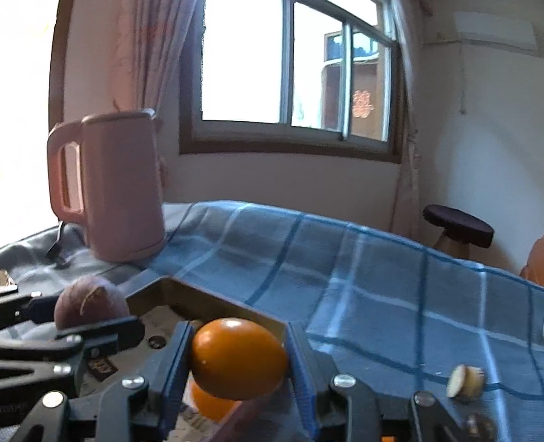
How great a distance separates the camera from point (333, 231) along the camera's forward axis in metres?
0.42

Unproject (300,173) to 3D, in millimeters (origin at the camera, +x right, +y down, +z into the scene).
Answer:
(167, -271, 1579)

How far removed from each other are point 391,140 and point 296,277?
2166mm

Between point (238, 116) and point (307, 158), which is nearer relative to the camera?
point (238, 116)

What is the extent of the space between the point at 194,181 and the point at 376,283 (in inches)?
40.28

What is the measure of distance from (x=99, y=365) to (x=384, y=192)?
2298 mm

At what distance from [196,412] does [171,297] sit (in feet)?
0.44

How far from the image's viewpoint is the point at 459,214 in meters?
1.89

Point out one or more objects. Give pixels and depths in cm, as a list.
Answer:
- purple vegetable (91, 306): 11.8 cm
- orange (238, 367): 9.0 cm

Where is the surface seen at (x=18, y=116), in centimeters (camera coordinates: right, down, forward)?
(-94.0, -46.1, 67.8)

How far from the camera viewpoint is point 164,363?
7.9 centimetres

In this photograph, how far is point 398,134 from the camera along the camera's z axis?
2.12 m

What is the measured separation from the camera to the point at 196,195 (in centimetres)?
123.4

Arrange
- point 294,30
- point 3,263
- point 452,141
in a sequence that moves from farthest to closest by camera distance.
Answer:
point 452,141 > point 294,30 > point 3,263

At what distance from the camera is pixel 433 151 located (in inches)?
86.53

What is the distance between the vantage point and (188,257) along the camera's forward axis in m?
0.39

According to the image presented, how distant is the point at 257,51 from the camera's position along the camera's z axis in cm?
129.5

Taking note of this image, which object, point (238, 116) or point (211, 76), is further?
point (238, 116)
